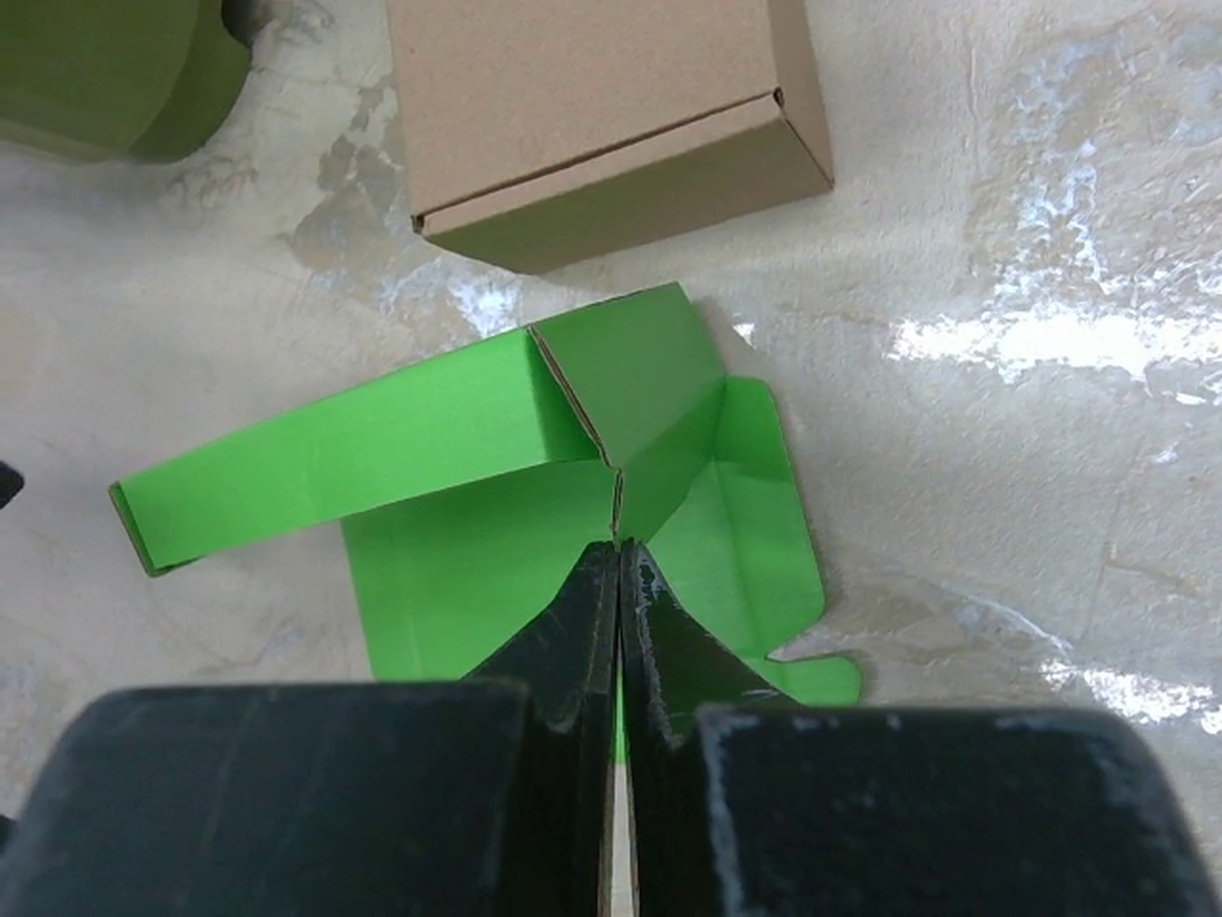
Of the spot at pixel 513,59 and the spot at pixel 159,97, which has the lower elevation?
It's the spot at pixel 159,97.

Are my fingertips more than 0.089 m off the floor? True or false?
false

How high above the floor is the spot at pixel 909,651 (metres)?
It's 0.000 m up.

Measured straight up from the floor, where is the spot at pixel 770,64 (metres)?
Its height is 0.052 m.

